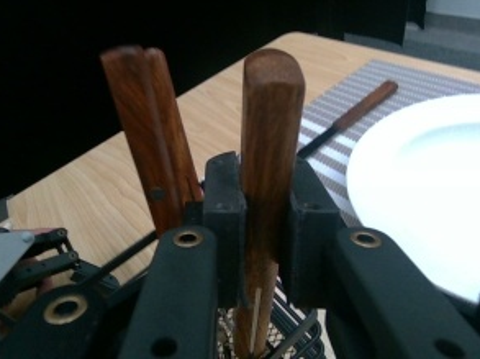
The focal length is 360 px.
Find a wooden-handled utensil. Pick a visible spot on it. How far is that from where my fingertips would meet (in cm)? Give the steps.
Where the fingertips would meet: pixel (251, 182), depth ≈ 11.2 cm
Wooden-handled utensil: pixel (136, 69), depth ≈ 13.6 cm
Ahead = object depth - fingertip depth = 13.6 - 11.2 = 2.4 cm
Right of the fingertips ≈ -4.2 cm
Down from the fingertips ≈ -4.2 cm
Distance = sqrt(ahead^2 + right^2 + down^2) = sqrt(2.4^2 + (-4.2)^2 + (-4.2)^2) = 6.4 cm
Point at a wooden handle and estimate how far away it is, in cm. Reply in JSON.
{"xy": [274, 79], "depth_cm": 6.8}
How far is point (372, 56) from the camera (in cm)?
49.0
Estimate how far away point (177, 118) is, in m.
0.159
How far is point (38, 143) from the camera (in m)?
1.149
